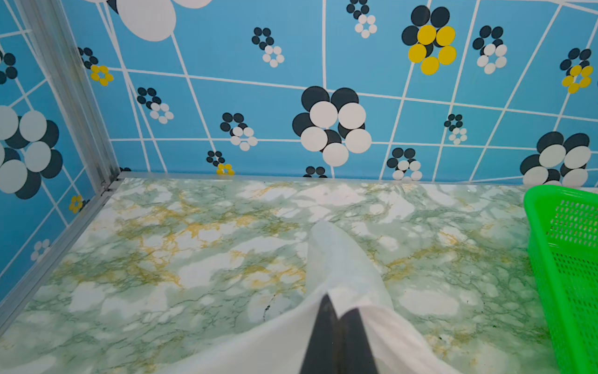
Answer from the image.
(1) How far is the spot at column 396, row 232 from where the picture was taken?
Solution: ~0.551 m
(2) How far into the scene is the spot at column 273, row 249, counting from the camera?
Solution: ~0.539 m
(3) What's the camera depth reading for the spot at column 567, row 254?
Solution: ~0.501 m
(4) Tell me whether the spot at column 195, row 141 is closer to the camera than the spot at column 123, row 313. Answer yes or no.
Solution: no
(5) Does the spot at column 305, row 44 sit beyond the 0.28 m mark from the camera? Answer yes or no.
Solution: yes
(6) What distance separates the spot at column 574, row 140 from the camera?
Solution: ~0.587 m
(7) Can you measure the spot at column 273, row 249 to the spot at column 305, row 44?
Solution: ~0.329 m
